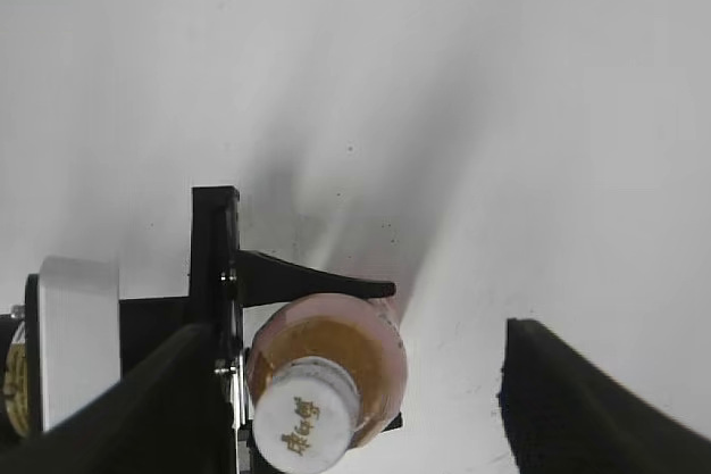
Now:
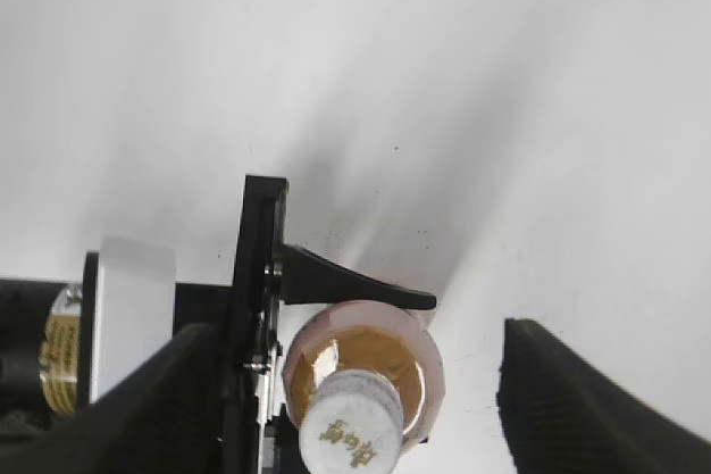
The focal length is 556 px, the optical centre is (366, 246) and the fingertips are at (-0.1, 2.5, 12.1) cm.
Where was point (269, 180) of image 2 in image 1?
[216, 189]
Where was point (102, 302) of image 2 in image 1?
[45, 325]
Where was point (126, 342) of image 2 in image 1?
[73, 362]
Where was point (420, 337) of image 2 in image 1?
[377, 321]
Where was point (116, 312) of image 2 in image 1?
[60, 332]
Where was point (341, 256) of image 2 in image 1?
[308, 259]
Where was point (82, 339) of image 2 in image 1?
[28, 364]
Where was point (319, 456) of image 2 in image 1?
[271, 442]
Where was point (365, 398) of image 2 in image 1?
[314, 382]
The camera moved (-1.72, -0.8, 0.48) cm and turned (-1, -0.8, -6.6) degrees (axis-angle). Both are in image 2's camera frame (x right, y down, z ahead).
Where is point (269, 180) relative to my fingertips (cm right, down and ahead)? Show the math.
In image 1: (216, 189)
Lens distortion: small
Corrected for the turn = (216, 189) rotated by (1, 0.8, 6.6) degrees = (232, 163)
Parallax in x = 232 - 269 = -37 px
Pixels from centre = 232 - 366 = -134 px
Depth = (focal length · move right - pixels from centre · move ahead) / parallax = (556 · (-1.72) - (-134) · 0.48) / (-37) = (-956.32 - (-64.32)) / (-37) = -892 / (-37) = 24.1 cm
Right of the camera = (x - centre x) · depth / focal length = (269 - 366) · 24.1 / 556 = -4.2 cm
Down from the camera = (y - centre y) · depth / focal length = (180 - 246) · 24.1 / 556 = -2.9 cm
Offset = (right, down, depth) - fingertips = (-4.2, -2.9, 24.1) - (-0.1, 2.5, 12.1) = (-4.1, -5.4, 12.0) cm
Would the fingertips close on that exact spot? no
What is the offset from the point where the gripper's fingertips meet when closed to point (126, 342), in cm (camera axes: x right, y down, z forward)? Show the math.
In image 1: (73, 362)
Lens distortion: small
Corrected for the turn = (73, 362) rotated by (1, 0.8, 6.6) degrees = (73, 318)
Parallax in x = 73 - 126 = -53 px
Pixels from centre = 73 - 366 = -293 px
Depth = (focal length · move right - pixels from centre · move ahead) / parallax = (556 · (-1.72) - (-293) · 0.48) / (-53) = (-956.32 - (-140.64)) / (-53) = -815.68 / (-53) = 15.4 cm
Right of the camera = (x - centre x) · depth / focal length = (126 - 366) · 15.4 / 556 = -6.6 cm
Down from the camera = (y - centre y) · depth / focal length = (342 - 246) · 15.4 / 556 = 2.7 cm
Offset = (right, down, depth) - fingertips = (-6.6, 2.7, 15.4) - (-0.1, 2.5, 12.1) = (-6.5, 0.2, 3.3) cm
Would the fingertips close on that exact spot? no
